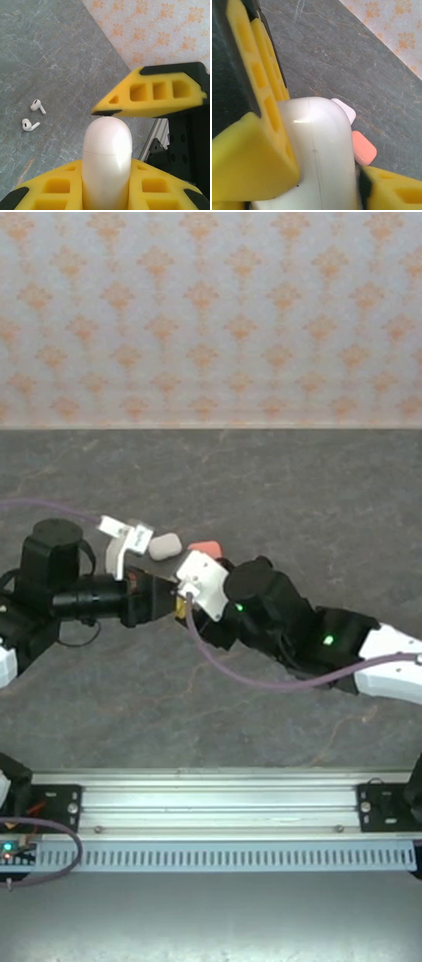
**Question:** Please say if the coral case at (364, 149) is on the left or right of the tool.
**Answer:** The coral case at (364, 149) is positioned to the gripper's right.

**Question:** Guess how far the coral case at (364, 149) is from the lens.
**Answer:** The estimated depth of the coral case at (364, 149) from the camera is 13.4 in.

